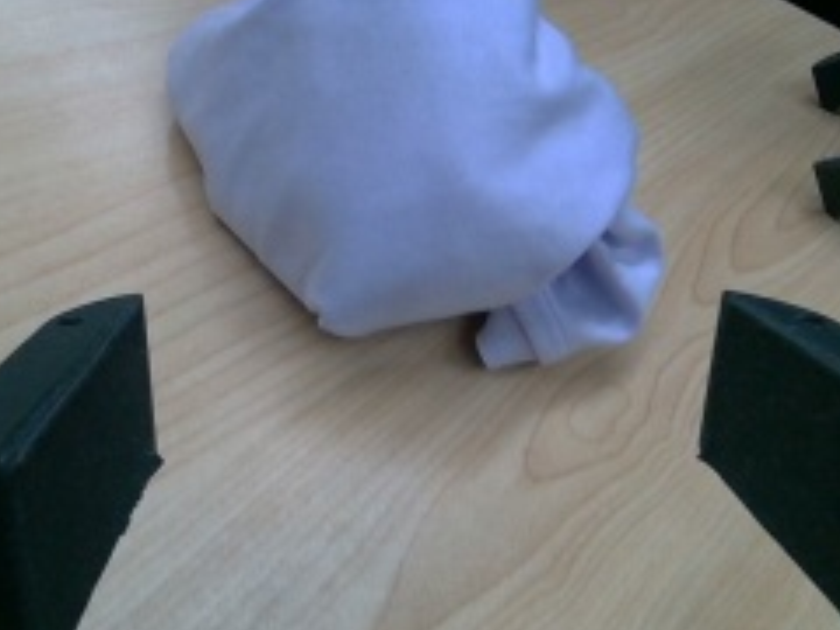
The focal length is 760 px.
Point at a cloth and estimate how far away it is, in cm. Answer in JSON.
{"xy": [414, 138], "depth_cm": 16.2}
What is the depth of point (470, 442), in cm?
18.5
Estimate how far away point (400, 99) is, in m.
0.164
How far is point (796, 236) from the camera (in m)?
0.279
